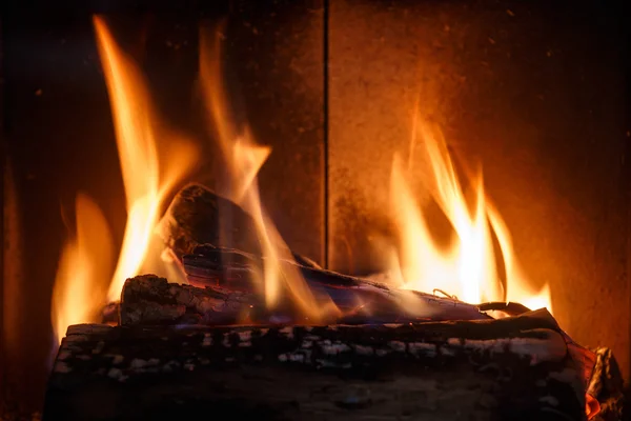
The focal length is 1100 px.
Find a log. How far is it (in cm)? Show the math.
Pixel: (252, 302)
Edge pixels: (123, 299), (486, 315)
Span in pixels = sqrt((486 - 123)^2 + (315 - 299)^2) = 363 px
Physical span: about 21.0 cm
Distance = focal length * physical span / span in pixels = 1100 * 21.0 / 363 = 63.6 cm
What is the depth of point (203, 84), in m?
0.77
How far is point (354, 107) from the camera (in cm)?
76.6
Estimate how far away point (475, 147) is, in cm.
76.3
